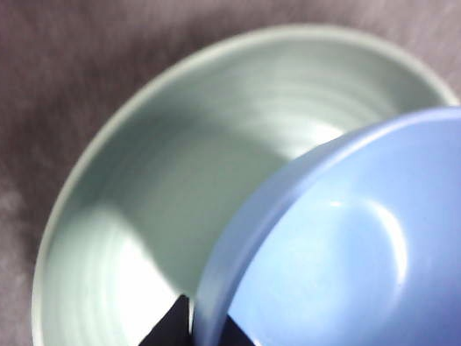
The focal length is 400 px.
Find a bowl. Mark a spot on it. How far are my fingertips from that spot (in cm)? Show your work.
Where the fingertips would meet: pixel (199, 306), depth ≈ 12.3 cm
Bowl: pixel (152, 193), depth ≈ 15.5 cm
Ahead = object depth − fingertip depth = 15.5 − 12.3 = 3.2 cm
Right of the fingertips ≈ -1.8 cm
Down from the fingertips ≈ -3.7 cm
Distance = √(ahead² + right² + down²) = √(3.2² + (-1.8)² + (-3.7)²) = 5.2 cm
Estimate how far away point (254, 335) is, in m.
0.161
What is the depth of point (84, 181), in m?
0.134
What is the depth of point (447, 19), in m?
0.185
